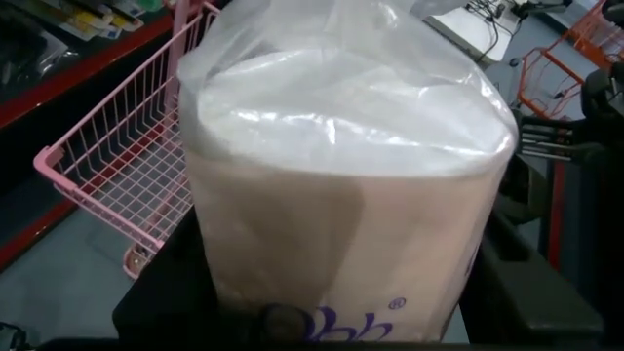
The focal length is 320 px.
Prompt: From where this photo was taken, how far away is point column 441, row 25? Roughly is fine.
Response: Looks like 108 centimetres.

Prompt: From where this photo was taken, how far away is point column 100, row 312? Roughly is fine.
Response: Looks like 105 centimetres.

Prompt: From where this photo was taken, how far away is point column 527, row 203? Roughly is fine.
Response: Looks like 167 centimetres.

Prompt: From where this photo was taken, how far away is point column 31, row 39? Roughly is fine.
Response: Looks like 77 centimetres.

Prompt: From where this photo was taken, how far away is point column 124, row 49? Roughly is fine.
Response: Looks like 91 centimetres.

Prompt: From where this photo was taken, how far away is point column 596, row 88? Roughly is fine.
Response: Looks like 120 centimetres.

